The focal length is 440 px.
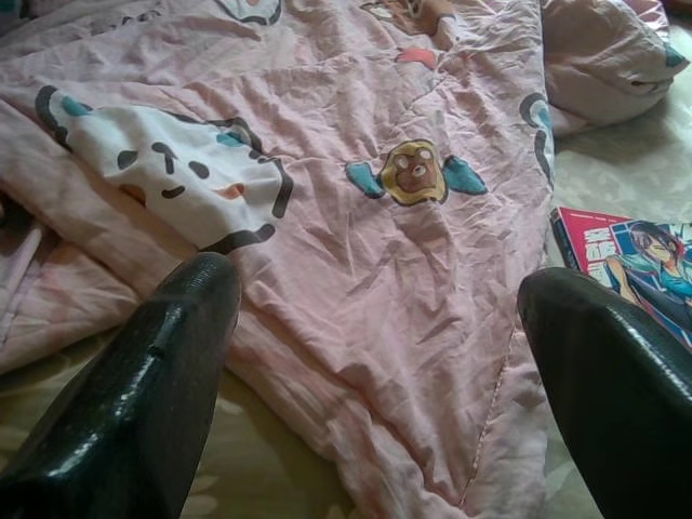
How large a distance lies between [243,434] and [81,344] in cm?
12.2

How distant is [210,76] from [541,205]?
1.236 feet

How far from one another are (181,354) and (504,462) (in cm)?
24.2

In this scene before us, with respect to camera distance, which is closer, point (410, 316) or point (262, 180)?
point (410, 316)

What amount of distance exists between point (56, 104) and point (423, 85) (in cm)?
34.7

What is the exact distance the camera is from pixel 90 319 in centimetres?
27.7

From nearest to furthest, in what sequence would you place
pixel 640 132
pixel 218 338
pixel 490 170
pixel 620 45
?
pixel 218 338, pixel 490 170, pixel 620 45, pixel 640 132

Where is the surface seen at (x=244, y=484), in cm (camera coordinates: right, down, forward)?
(-6.2, 13.7, 26.0)

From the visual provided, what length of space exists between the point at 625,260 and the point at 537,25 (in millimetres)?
287

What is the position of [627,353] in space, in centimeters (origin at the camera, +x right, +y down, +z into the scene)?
(4.3, 1.4, 6.5)

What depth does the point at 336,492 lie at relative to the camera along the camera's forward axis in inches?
10.15

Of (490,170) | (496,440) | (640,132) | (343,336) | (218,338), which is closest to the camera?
(218,338)

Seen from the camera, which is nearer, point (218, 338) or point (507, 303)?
point (218, 338)

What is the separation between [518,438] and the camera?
0.261 m

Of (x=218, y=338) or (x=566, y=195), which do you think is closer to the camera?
(x=218, y=338)

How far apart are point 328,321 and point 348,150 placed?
0.180 meters

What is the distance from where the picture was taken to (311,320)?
0.289 meters

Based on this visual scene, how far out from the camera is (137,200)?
1.004 ft

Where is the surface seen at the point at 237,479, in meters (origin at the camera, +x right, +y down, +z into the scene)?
(-0.066, 0.134, 0.260)

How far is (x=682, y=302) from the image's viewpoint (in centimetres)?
36.2

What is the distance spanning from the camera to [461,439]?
0.843 ft

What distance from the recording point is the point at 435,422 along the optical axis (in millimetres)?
263

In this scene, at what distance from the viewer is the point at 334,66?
19.03 inches
